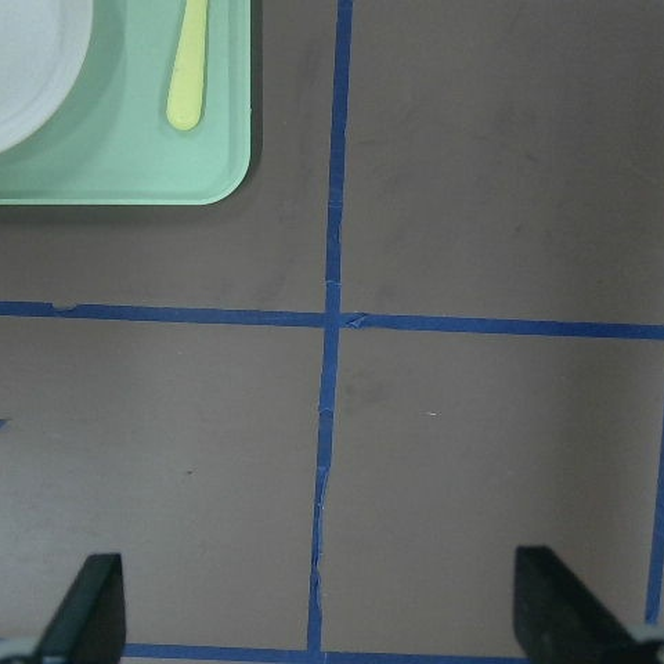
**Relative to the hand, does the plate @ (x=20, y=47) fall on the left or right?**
Left.

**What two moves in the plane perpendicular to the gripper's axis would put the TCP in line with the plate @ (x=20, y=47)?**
177 mm left, 218 mm up.

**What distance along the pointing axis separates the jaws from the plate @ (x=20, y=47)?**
282 mm.

